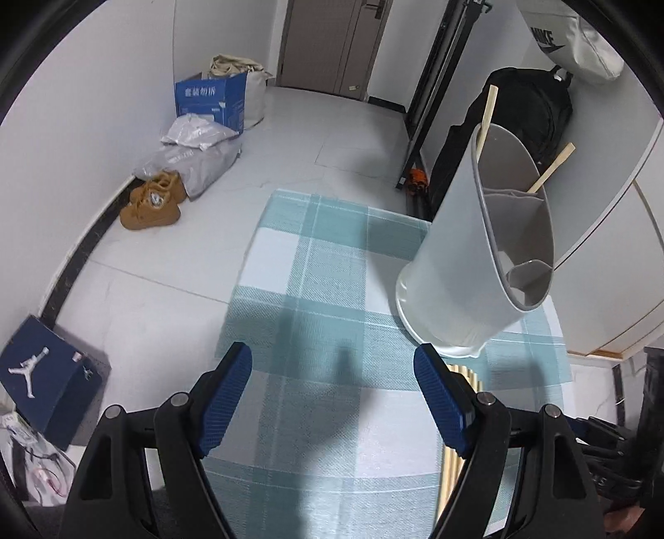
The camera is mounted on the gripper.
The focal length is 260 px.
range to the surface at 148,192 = 67.9 centimetres.
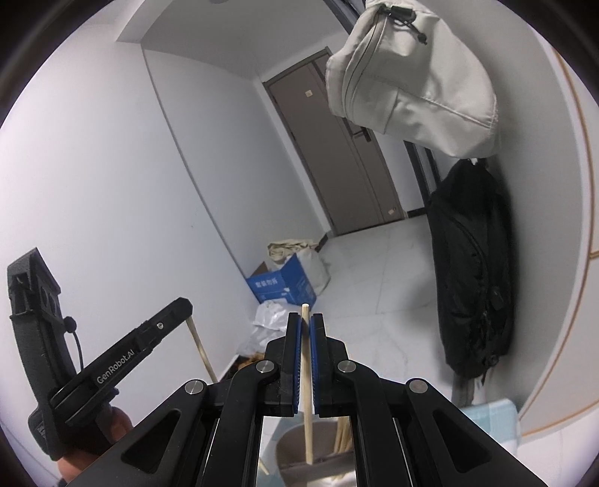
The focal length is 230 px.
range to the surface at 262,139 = 193.4 centimetres.
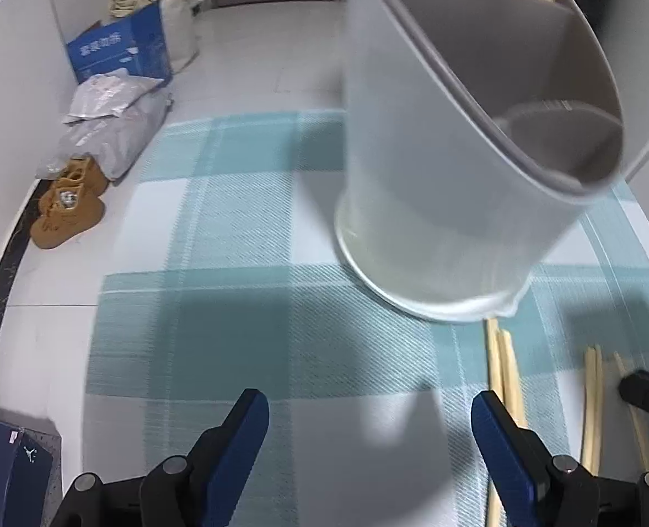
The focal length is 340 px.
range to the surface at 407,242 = 12.9 centimetres.
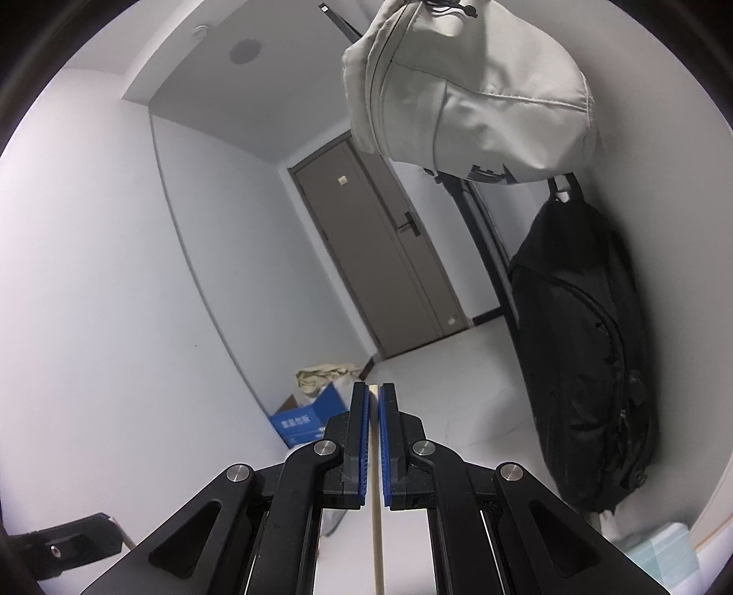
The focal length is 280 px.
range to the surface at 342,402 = 136.4 centimetres.
